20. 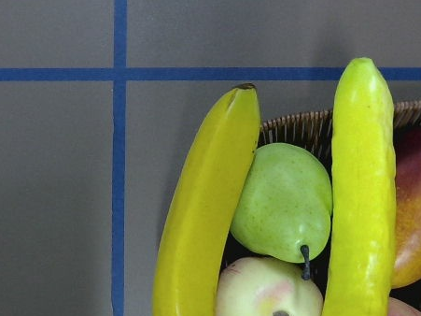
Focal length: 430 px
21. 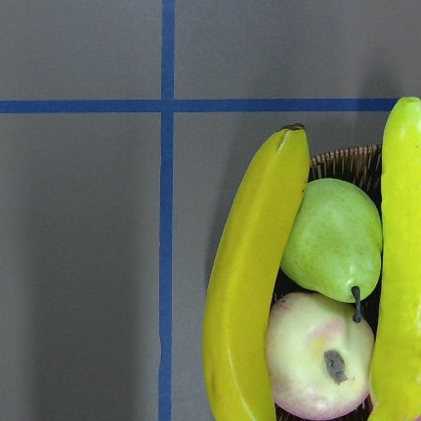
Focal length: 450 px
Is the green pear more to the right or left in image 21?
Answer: right
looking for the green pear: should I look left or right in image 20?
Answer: right
